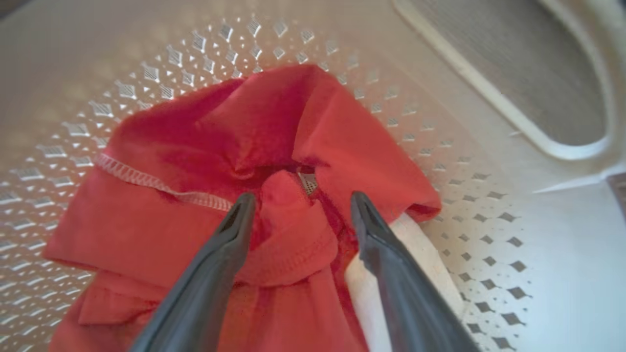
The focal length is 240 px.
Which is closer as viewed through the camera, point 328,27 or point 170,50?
point 170,50

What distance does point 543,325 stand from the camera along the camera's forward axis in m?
0.230

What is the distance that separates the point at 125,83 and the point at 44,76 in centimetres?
7.1

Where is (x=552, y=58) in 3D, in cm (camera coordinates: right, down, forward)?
(32.7, -14.8, 30.5)

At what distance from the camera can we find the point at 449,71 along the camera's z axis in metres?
0.270

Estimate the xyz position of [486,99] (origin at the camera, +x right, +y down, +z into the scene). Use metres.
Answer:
(0.206, -0.080, 0.273)

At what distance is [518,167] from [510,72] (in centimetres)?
12.0

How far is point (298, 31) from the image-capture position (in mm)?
245

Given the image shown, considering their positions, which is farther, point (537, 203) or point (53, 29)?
point (537, 203)

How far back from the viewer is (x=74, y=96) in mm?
200

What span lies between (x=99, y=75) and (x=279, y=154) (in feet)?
0.632

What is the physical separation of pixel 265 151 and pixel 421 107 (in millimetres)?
190

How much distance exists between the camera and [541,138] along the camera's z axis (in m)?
0.279

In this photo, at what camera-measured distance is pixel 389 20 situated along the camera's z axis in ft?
0.875

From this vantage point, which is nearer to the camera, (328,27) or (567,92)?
(328,27)

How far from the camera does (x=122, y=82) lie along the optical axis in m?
0.209

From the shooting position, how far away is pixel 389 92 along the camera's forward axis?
25.0 cm

